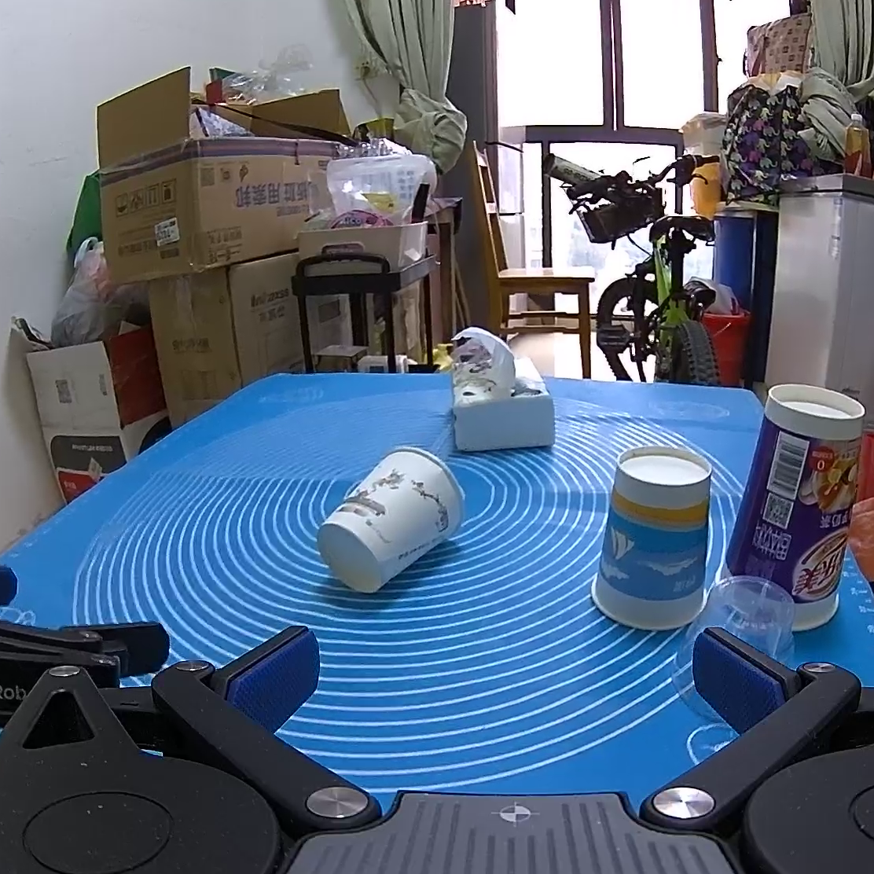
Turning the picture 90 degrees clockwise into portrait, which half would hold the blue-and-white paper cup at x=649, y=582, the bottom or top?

Bottom

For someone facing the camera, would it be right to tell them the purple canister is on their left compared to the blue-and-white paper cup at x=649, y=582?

Yes

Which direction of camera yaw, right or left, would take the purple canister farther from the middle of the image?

Left

